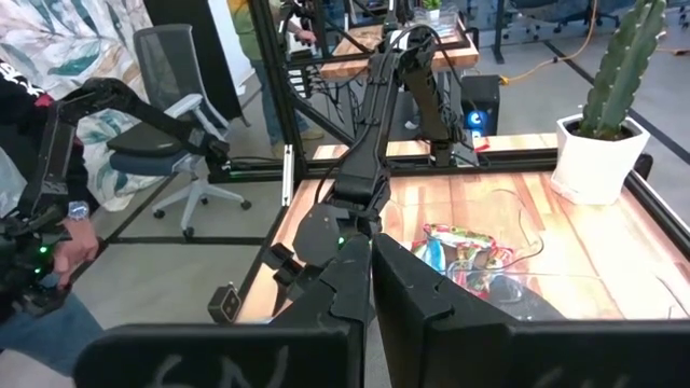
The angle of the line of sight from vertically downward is 55°.
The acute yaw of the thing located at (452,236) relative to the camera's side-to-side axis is 9°.
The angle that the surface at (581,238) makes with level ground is 0°.
